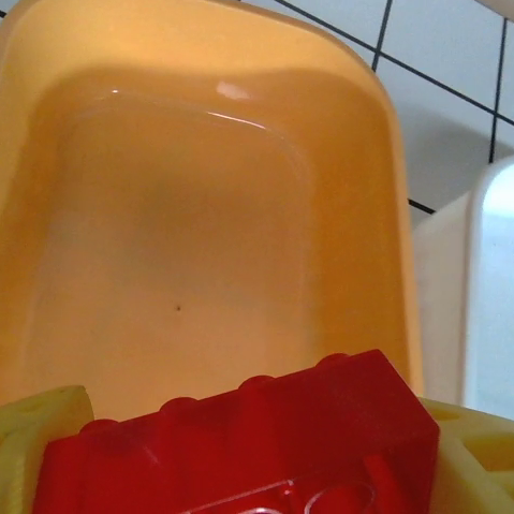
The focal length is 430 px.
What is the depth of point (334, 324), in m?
0.201
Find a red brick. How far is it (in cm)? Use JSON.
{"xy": [247, 434], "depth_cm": 5.8}
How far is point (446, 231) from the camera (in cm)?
20.8
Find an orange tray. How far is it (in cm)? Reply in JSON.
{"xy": [184, 236], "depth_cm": 21.1}
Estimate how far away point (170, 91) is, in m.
0.217
